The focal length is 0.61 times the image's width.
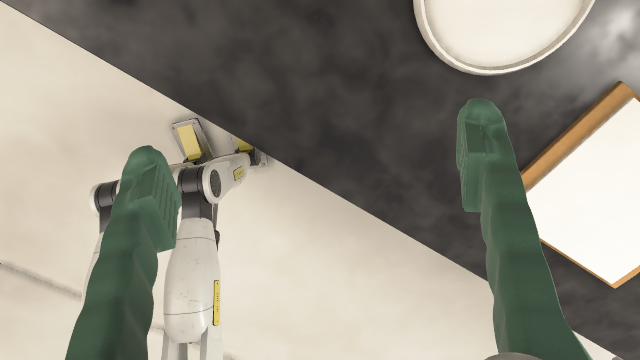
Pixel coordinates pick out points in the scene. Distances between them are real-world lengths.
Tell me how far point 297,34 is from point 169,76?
0.154 meters

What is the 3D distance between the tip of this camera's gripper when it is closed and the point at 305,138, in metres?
0.308

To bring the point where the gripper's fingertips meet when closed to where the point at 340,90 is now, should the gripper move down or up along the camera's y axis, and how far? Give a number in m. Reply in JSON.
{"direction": "up", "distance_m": 0.091}

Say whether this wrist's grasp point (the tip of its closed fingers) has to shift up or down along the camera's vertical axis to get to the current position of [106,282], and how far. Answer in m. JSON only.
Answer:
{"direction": "down", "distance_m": 0.039}

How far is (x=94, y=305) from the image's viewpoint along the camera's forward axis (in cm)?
10.2

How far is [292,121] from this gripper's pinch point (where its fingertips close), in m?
0.302

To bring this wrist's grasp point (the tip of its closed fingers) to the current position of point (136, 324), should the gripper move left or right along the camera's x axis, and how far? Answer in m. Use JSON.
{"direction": "left", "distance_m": 0.047}

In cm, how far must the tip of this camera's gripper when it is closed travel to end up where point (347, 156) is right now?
31.9

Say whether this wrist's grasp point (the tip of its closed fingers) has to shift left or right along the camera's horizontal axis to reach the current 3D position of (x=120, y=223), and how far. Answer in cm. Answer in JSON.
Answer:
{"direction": "left", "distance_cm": 6.3}

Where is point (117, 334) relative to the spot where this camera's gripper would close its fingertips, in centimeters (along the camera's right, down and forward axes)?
(-4.5, 4.8, -8.2)

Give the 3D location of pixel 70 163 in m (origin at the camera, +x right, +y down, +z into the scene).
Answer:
(-0.945, -0.062, 1.496)

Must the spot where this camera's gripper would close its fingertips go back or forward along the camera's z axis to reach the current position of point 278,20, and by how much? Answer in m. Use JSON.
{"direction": "forward", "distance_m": 0.237}

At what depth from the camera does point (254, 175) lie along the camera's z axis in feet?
4.917

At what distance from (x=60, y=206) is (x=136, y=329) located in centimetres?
180.1

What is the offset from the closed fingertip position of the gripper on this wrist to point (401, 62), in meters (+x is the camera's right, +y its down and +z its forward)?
(0.093, -0.117, 0.256)

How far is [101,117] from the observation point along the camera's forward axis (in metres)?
1.396

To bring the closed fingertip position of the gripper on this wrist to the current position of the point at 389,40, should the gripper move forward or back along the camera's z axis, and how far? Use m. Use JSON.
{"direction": "forward", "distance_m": 0.244}

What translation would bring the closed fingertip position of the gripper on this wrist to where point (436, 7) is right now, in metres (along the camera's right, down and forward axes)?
(0.121, -0.162, 0.220)

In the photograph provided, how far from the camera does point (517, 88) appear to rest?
17.43 inches

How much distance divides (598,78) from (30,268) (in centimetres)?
216.4
